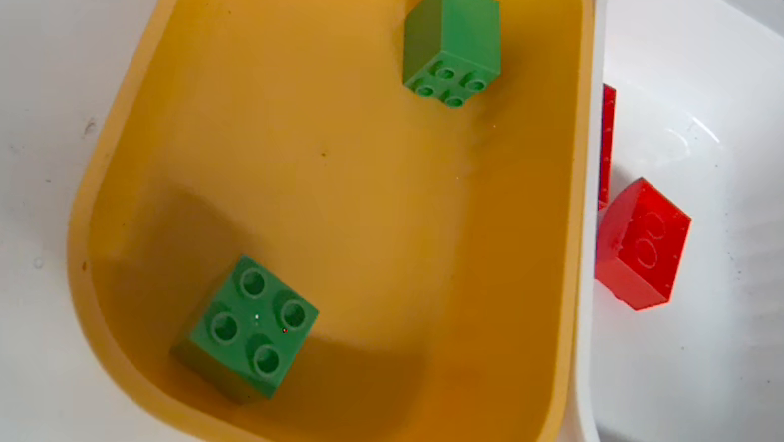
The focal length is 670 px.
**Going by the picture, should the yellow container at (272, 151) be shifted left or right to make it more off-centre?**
left

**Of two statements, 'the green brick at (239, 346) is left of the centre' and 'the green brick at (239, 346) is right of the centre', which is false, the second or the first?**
the second

